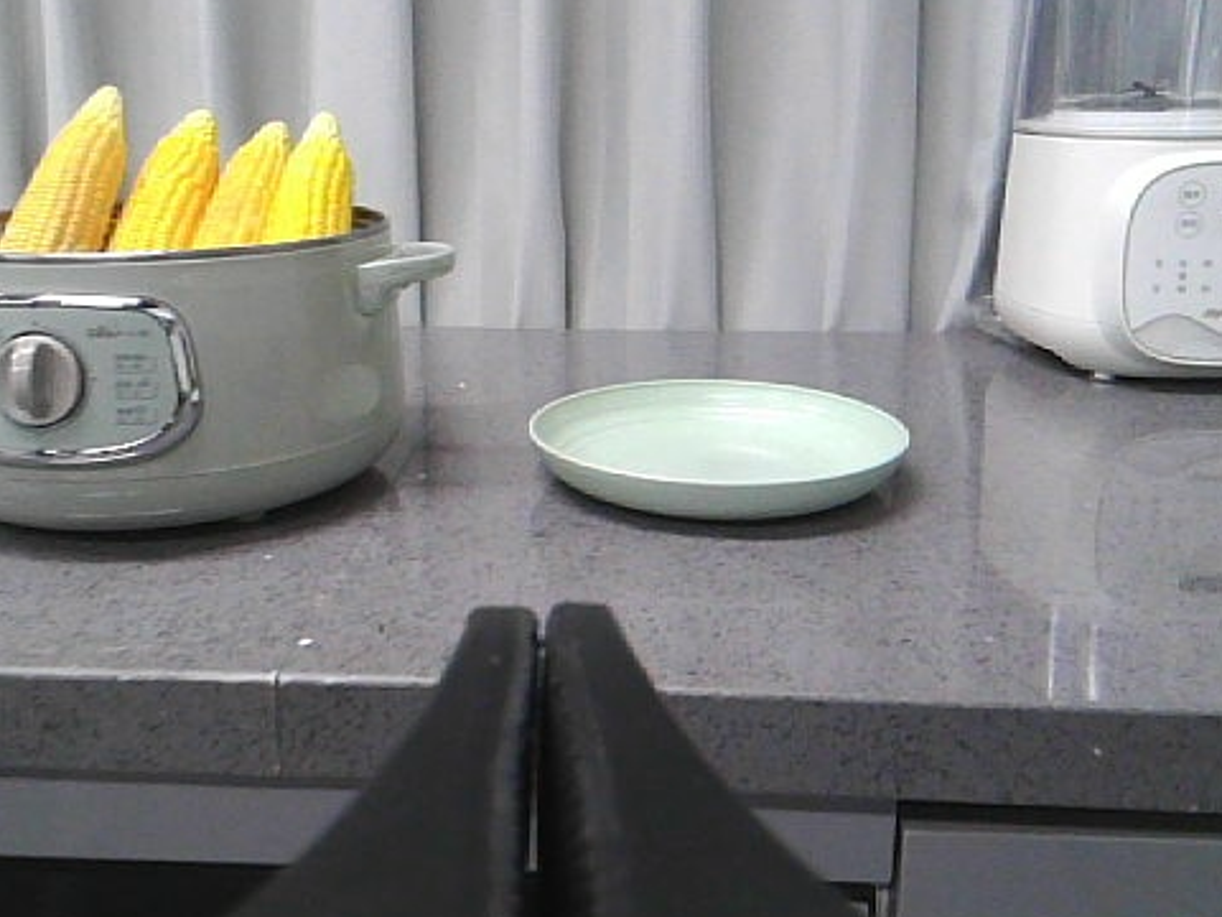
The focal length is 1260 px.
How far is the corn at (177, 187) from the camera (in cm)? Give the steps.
Actual size ≈ 3.9 cm
Opposite edges: (140, 172), (209, 200)
Size in the image = √((209 − 140)² + (200 − 172)²) = 74 px
Distance from the camera = focal length × actual size / size in the image = 1260 × 3.9 / 74 = 66.4 cm
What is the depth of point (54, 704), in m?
0.460
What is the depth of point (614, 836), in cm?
7.7
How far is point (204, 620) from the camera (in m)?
0.498
